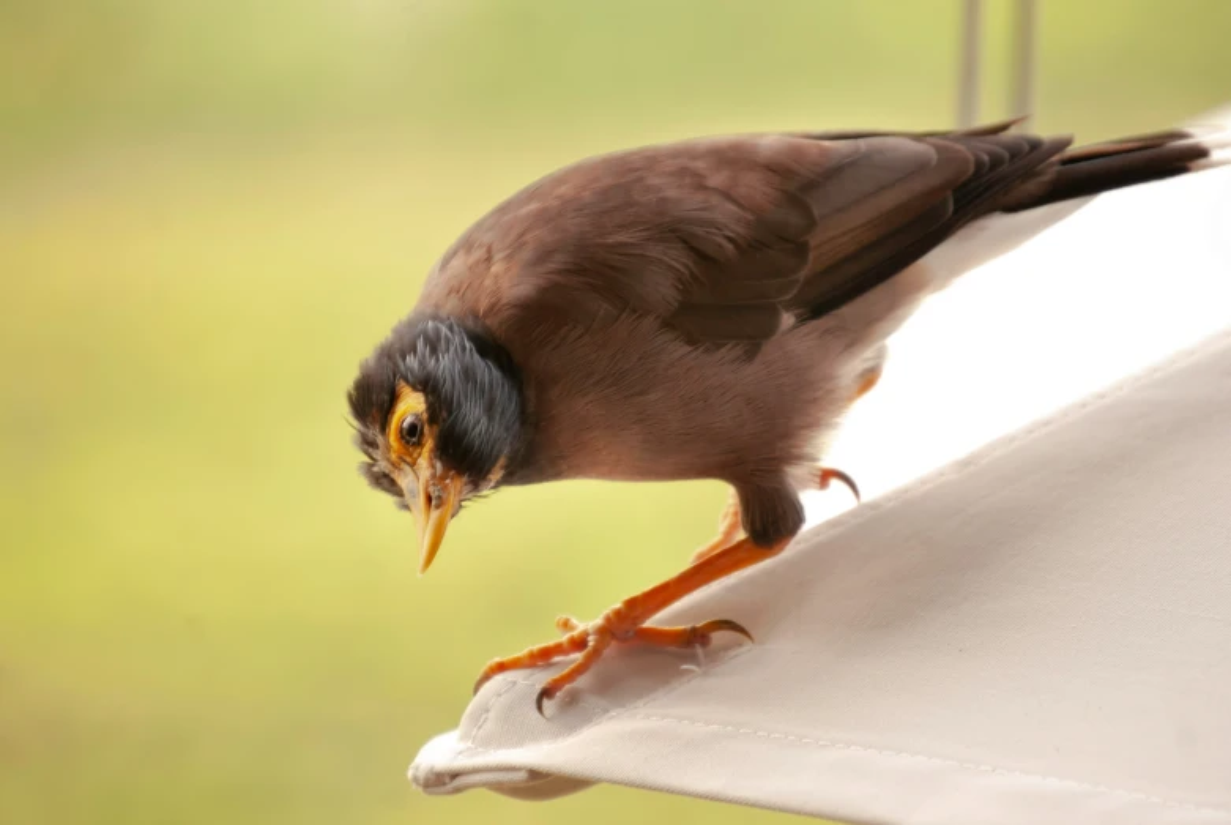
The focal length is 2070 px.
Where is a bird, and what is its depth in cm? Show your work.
Pixel: (700, 327)
Endpoints: (372, 485), (1211, 138)
Apparent size = √((1211 - 372)² + (485 - 138)²) = 908 px
Real size ≈ 20.5 cm
Depth = focal length × real size / apparent size = 2070 × 20.5 / 908 = 46.7 cm
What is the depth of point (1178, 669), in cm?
39.0
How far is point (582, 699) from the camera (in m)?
0.43
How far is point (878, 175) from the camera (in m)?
0.48
